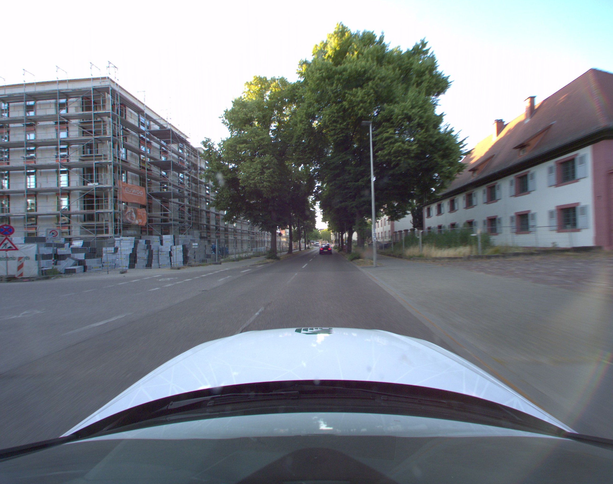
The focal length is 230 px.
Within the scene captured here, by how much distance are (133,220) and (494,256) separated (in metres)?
27.6

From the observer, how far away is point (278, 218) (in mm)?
24358

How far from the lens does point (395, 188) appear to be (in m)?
17.7

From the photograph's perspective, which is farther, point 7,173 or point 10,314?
point 7,173

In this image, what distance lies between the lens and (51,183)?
2026 centimetres

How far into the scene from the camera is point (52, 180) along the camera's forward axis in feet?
66.6

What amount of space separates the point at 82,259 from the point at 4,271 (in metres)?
3.07

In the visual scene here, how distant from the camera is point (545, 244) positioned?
15958 mm

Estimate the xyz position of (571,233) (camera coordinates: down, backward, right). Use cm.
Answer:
(-45, -1423, 1616)

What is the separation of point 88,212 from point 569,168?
36926mm

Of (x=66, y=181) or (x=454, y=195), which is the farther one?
(x=454, y=195)

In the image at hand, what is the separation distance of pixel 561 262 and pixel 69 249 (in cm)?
2728

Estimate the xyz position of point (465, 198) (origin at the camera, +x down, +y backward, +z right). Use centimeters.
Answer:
(-451, -2477, 1674)

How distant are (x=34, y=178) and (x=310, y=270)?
24755 mm

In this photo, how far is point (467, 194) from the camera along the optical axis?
2449 centimetres

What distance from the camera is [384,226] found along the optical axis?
5922cm

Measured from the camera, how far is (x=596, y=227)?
1281cm

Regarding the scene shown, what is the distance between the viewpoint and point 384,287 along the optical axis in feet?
24.2

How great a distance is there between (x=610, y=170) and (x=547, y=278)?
11.4 metres

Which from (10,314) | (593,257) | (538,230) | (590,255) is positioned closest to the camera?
(10,314)

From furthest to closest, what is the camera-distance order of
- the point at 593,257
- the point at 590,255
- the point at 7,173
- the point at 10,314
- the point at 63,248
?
the point at 7,173 > the point at 63,248 > the point at 590,255 > the point at 593,257 > the point at 10,314

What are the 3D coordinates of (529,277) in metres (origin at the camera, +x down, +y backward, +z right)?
(1.17, -7.29, 6.96)

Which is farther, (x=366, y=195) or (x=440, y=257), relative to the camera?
(x=366, y=195)
